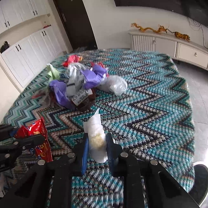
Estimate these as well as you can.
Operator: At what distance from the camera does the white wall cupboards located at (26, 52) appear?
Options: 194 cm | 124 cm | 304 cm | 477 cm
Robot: 124 cm
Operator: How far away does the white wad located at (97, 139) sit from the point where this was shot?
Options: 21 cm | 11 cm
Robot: 11 cm
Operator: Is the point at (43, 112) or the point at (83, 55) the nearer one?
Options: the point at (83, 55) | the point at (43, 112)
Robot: the point at (43, 112)
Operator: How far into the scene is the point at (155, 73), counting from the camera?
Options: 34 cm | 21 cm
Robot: 21 cm
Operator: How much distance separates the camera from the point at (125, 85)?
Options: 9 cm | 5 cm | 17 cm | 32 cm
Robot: 17 cm
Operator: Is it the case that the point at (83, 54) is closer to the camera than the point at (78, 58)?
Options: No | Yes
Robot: No
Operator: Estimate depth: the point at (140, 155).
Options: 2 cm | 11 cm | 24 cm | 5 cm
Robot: 11 cm
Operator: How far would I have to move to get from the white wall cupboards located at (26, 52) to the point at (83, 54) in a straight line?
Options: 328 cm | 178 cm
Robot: 178 cm
